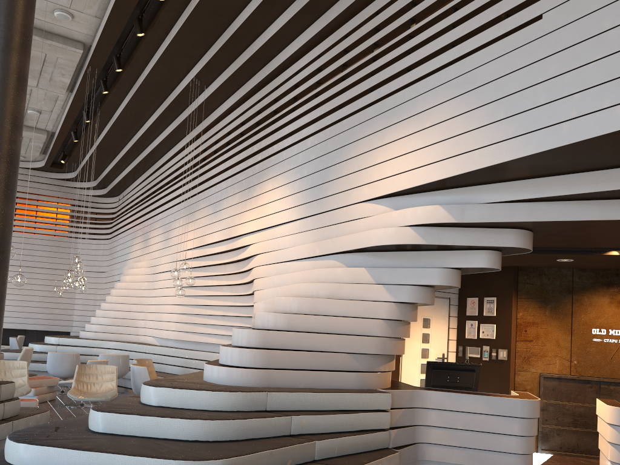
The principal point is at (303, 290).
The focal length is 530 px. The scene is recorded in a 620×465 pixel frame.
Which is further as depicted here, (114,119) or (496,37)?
(114,119)

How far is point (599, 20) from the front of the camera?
12.0ft

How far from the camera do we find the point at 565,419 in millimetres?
7195

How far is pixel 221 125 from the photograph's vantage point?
9.78 meters

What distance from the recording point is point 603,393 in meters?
7.11

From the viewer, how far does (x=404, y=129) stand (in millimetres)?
5281

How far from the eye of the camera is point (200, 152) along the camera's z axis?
10.7m

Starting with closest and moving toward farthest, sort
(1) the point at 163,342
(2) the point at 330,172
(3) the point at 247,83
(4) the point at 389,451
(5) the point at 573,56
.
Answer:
(5) the point at 573,56, (4) the point at 389,451, (2) the point at 330,172, (3) the point at 247,83, (1) the point at 163,342

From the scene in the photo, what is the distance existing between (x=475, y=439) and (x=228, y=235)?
515cm

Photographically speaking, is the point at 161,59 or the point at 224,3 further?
the point at 161,59

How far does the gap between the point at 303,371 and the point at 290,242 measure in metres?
2.42

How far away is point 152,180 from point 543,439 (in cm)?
1090

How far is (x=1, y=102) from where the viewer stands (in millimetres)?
5455

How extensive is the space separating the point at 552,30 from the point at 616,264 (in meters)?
3.90

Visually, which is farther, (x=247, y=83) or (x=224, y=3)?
(x=247, y=83)

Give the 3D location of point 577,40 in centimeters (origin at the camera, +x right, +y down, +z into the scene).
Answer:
(194, -177, 377)

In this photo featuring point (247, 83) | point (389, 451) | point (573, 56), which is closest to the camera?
point (573, 56)

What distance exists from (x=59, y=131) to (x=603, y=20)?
12.7 metres

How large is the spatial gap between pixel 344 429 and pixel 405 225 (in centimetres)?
201

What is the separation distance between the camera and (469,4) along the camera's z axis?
4.69 m

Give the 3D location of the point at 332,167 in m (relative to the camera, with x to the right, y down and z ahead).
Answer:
(0.34, -1.45, 6.32)

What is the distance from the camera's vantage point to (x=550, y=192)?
447 centimetres

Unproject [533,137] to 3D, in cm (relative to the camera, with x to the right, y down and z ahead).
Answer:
(172, -115, 401)
